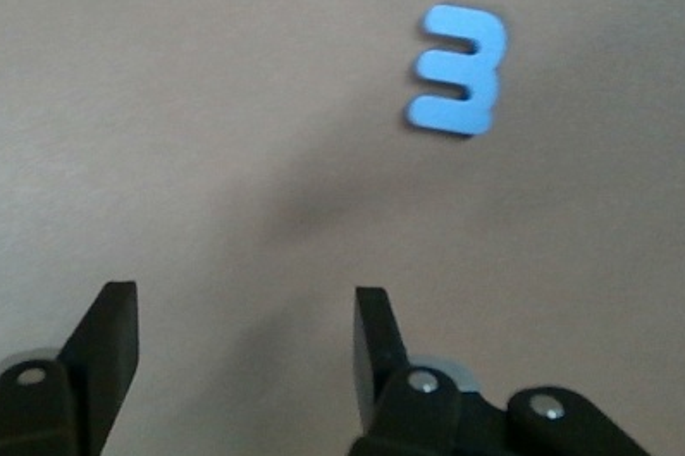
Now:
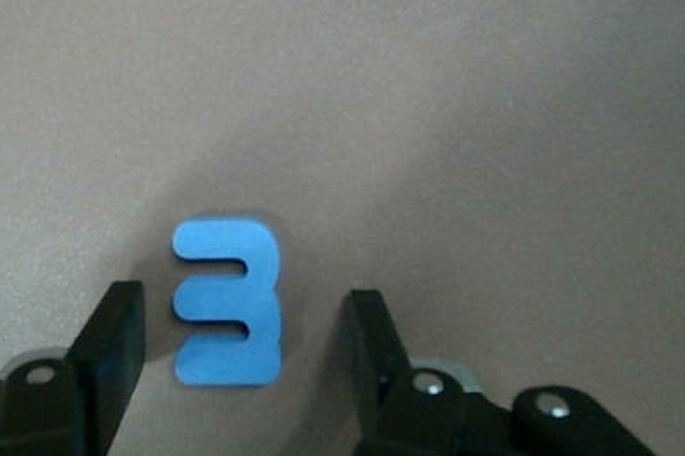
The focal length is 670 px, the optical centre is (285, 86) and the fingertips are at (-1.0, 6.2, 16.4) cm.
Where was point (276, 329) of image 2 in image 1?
[491, 98]
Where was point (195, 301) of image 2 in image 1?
[432, 66]
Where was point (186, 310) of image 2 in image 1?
[424, 71]
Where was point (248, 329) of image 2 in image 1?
[468, 93]
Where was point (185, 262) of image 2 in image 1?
[429, 36]
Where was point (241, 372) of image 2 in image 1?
[459, 122]
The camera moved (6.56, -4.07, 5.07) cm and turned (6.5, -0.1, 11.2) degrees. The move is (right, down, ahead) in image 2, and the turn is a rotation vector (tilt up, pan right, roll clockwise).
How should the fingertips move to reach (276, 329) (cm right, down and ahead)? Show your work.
In image 1: (491, 98)
Lens distortion: small
Corrected for the turn = (491, 98) rotated by (-6.5, 0.1, -11.2) degrees = (499, 133)
Disparity in x = 499 - 276 = 223 px
Pixels from centre = 499 - 285 = 214 px
Depth = (focal length * move right - pixels from centre * move ahead) / disparity = (670 * 6.56 - 214 * 5.07) / 223 = (4395.2 - 1084.98) / 223 = 3310.22 / 223 = 14.8 cm
Right of the camera = (x - centre x) * depth / focal length = (276 - 285) * 14.8 / 670 = -0.2 cm
Down from the camera = (y - centre y) * depth / focal length = (329 - 86) * 14.8 / 670 = 5.4 cm
Offset = (right, down, depth) - fingertips = (-0.2, 5.4, 14.8) - (-1.0, 6.2, 16.4) = (0.8, -0.8, -1.6) cm
Between the fingers? yes
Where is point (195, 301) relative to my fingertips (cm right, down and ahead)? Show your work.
In image 1: (432, 66)
Lens distortion: small
Corrected for the turn = (432, 66) rotated by (-6.5, 0.1, -11.2) degrees = (434, 113)
Disparity in x = 434 - 195 = 239 px
Pixels from centre = 434 - 285 = 149 px
Depth = (focal length * move right - pixels from centre * move ahead) / disparity = (670 * 6.56 - 149 * 5.07) / 239 = (4395.2 - 755.43) / 239 = 3639.77 / 239 = 15.2 cm
Right of the camera = (x - centre x) * depth / focal length = (195 - 285) * 15.2 / 670 = -2.0 cm
Down from the camera = (y - centre y) * depth / focal length = (301 - 86) * 15.2 / 670 = 4.9 cm
Offset = (right, down, depth) - fingertips = (-2.0, 4.9, 15.2) - (-1.0, 6.2, 16.4) = (-1.0, -1.3, -1.2) cm
Between the fingers? maybe
